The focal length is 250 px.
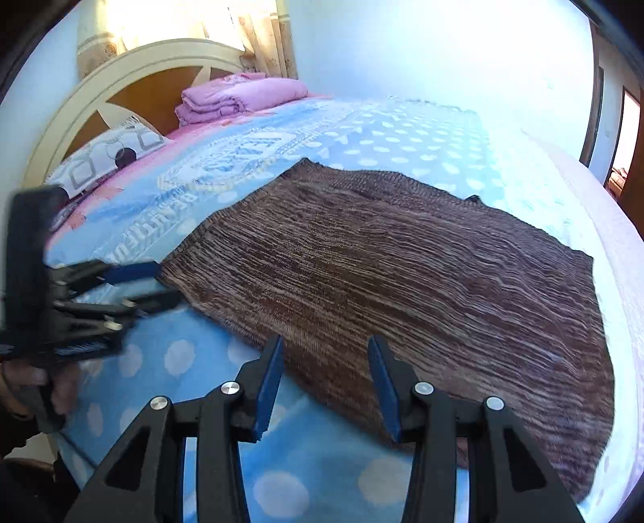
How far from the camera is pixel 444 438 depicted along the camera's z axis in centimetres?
5.1

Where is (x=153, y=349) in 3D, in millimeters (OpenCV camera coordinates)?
(-137, 58, 157)

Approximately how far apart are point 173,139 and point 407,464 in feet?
3.469

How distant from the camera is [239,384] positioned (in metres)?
0.073

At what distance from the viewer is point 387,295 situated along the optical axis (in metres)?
0.168

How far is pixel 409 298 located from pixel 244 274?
134 millimetres

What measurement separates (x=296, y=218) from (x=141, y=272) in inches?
6.54

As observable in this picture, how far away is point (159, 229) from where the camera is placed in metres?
0.272

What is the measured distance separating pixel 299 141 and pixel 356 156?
0.142 meters

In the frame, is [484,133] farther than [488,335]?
Yes

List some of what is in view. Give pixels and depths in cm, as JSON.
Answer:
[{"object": "brown ribbed knit garment", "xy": [403, 274], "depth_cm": 17.5}, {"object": "blue polka-dot bedspread", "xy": [193, 358], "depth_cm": 15.2}]

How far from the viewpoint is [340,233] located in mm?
220

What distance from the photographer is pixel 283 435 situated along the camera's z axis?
0.115m

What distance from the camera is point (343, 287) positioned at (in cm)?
17.9

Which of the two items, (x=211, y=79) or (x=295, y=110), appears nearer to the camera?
(x=295, y=110)

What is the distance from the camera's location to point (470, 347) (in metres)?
0.136

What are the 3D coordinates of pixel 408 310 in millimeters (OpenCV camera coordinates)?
(56, 22, 158)

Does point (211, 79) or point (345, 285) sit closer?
point (345, 285)
